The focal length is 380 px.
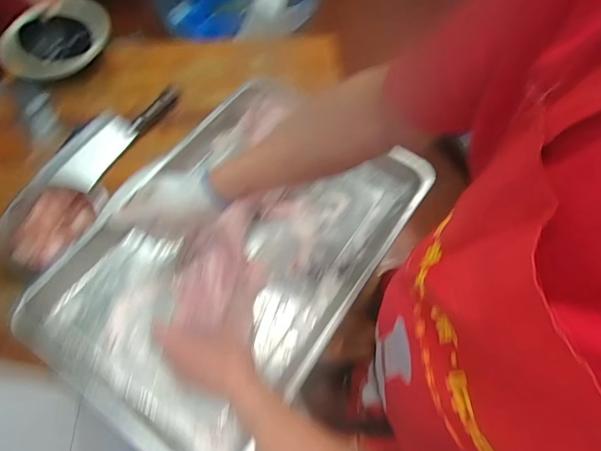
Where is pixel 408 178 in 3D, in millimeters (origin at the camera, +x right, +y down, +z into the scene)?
(193, -83, 716)

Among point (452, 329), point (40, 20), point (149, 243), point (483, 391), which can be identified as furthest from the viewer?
point (40, 20)

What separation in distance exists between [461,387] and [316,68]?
87.7cm

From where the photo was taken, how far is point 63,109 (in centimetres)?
86.2

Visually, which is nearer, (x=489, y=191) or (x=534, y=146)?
(x=534, y=146)

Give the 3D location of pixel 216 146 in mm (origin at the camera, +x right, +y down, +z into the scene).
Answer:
(-157, -146, 705)

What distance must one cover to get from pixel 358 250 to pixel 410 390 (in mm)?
292

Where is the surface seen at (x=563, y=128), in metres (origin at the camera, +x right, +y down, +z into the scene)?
(0.146, -0.053, 0.228)

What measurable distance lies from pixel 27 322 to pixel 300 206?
45.1 centimetres

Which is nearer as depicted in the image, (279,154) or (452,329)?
(452,329)

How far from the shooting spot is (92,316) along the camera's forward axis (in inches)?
21.87

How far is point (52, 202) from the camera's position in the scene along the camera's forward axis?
2.272 ft

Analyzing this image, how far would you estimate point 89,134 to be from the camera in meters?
0.771

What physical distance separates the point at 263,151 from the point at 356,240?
0.250 meters

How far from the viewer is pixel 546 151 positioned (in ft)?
0.767

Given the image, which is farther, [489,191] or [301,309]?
[301,309]

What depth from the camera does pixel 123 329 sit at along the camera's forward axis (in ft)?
1.813

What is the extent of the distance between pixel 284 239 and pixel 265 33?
2.965ft

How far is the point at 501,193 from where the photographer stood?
11.01 inches

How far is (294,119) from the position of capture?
0.456 metres

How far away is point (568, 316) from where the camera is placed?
216 mm

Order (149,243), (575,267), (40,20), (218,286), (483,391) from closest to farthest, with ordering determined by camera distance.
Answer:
(575,267)
(483,391)
(218,286)
(149,243)
(40,20)

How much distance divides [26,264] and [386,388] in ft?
2.104
